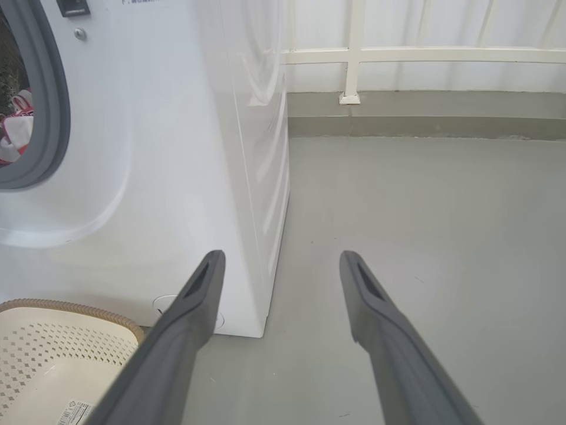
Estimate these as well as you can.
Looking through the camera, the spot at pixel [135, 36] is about 19.4cm away.
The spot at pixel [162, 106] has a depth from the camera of 22.2cm.
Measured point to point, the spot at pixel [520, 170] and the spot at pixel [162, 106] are 97.7cm apart.
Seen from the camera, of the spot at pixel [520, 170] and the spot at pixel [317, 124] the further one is the spot at pixel [317, 124].
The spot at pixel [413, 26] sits 98.8cm from the camera.
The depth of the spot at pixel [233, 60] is 25.7cm.
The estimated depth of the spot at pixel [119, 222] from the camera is 30.8cm.
